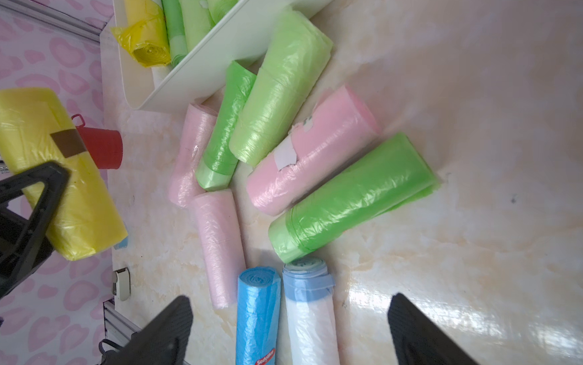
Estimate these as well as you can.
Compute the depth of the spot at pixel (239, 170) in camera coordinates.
approximately 30.3 cm

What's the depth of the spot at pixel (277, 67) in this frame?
approximately 20.2 cm

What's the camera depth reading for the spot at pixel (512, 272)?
approximately 15.6 cm

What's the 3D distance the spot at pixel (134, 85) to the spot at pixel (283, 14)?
approximately 26.5 cm

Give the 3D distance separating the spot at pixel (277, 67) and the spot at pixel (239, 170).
approximately 14.3 cm

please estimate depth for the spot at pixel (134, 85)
approximately 32.7 cm

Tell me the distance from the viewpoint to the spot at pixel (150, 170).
approximately 45.2 cm

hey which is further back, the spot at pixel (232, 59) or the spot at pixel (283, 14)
the spot at pixel (232, 59)

